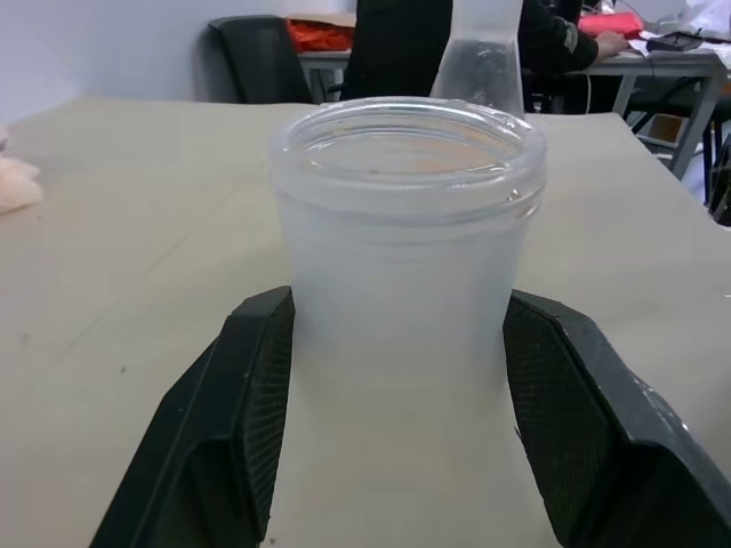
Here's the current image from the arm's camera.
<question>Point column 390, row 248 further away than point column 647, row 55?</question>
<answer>No</answer>
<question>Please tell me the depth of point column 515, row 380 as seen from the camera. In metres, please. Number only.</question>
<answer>0.082</answer>
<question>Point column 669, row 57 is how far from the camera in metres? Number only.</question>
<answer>0.938</answer>
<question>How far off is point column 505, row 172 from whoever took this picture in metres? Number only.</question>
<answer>0.071</answer>
